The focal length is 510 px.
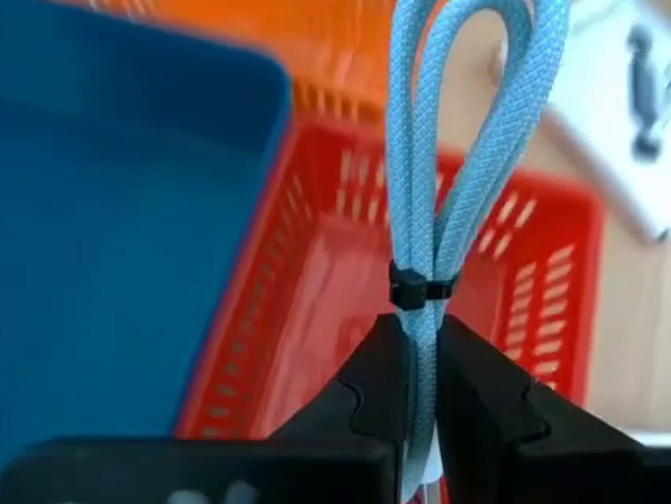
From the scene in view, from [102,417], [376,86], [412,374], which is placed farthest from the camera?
[376,86]

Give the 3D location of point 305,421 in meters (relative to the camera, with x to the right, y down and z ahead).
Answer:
(-0.004, 0.021, 0.063)

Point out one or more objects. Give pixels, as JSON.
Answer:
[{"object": "light blue looped cable", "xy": [454, 121]}]

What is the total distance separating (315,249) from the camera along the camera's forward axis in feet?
0.68

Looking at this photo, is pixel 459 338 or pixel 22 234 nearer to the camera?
pixel 459 338

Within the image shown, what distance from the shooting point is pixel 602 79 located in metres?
0.23

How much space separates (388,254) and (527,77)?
13.4 cm

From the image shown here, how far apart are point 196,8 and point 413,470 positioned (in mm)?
236

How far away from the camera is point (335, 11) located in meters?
0.25

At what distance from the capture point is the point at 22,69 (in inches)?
8.33

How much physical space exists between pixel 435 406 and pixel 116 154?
0.593ft

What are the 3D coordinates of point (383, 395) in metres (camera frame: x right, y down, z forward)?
(0.007, 0.020, 0.069)

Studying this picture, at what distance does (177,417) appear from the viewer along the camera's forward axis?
0.14 meters

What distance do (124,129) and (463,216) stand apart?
0.18 meters

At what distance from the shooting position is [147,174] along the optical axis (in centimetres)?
21.4

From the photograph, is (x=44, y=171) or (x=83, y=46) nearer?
(x=83, y=46)

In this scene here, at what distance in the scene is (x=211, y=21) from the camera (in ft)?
0.81

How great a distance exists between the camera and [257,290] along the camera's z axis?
165mm
